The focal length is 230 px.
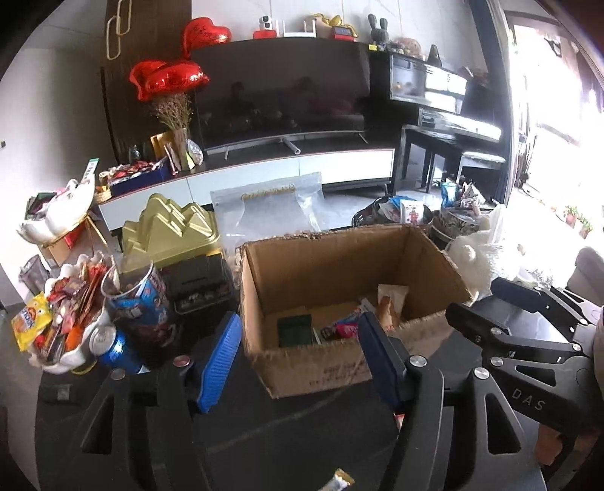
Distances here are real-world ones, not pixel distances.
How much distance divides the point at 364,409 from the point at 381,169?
147.6cm

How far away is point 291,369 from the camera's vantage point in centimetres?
19.5

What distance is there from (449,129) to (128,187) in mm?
2113

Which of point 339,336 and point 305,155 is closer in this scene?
point 339,336

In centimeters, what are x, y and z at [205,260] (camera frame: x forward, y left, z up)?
(36.4, 15.5, -0.7)

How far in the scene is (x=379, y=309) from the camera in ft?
0.95

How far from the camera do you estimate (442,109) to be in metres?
1.06

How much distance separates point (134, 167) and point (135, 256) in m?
1.13

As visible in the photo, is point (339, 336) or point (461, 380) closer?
point (461, 380)

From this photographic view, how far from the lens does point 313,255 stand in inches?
11.91

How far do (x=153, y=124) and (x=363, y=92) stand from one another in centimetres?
146.9

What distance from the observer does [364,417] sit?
238mm

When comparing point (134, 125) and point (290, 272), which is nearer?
point (290, 272)

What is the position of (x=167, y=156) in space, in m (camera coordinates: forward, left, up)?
(1.137, 0.792, 0.598)

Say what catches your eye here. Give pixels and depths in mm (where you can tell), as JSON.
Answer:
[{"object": "open cardboard box", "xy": [313, 264], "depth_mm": 312}, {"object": "gold-wrapped candy", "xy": [339, 479]}, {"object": "blue cup", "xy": [136, 294], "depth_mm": 248}, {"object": "gold box", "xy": [170, 230], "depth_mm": 352}, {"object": "blue can", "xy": [113, 349], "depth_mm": 206}]

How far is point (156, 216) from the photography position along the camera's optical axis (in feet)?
1.10

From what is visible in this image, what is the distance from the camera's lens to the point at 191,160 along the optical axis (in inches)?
47.36

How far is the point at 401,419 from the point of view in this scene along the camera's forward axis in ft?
0.73
